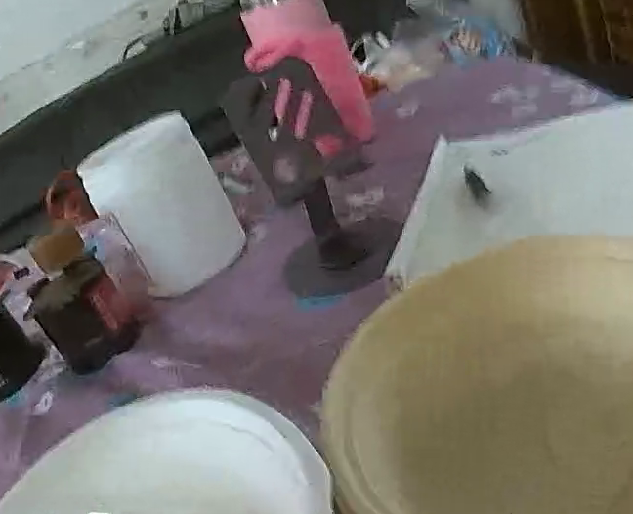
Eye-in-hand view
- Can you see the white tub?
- yes
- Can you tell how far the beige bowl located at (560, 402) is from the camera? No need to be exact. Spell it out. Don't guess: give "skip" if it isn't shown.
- eight inches
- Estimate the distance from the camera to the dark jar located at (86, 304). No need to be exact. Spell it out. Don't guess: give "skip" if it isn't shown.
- fourteen inches
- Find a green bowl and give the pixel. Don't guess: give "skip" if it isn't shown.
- skip
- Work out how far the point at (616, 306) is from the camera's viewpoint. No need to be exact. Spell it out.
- eight inches
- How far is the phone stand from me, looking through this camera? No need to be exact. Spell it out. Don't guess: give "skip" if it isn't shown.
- thirteen inches
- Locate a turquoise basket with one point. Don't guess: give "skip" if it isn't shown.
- skip
